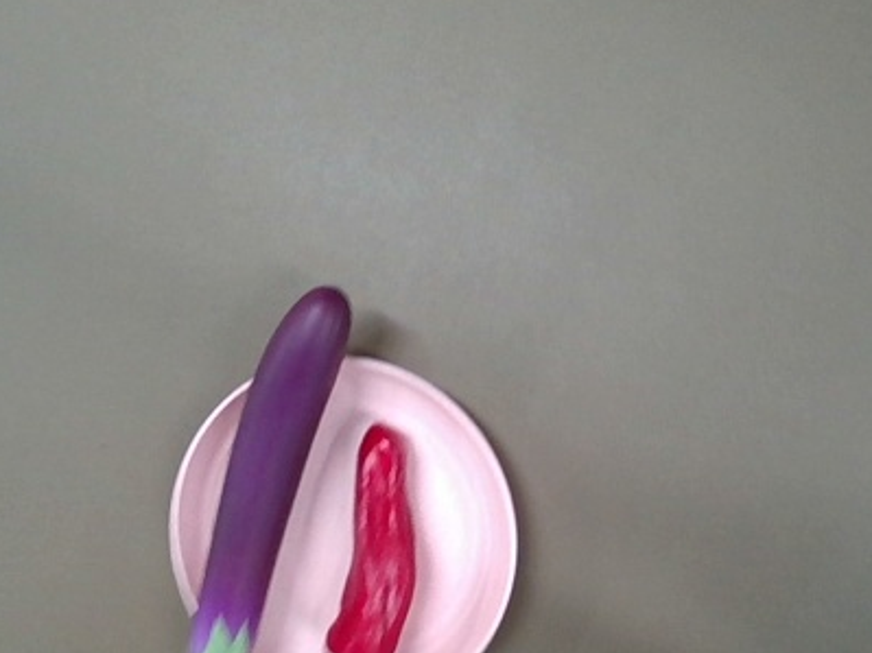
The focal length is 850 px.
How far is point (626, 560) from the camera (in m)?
0.45
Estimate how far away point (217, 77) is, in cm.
48.6
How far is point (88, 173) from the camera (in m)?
0.51
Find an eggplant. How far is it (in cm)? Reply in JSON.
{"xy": [274, 483], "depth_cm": 42.8}
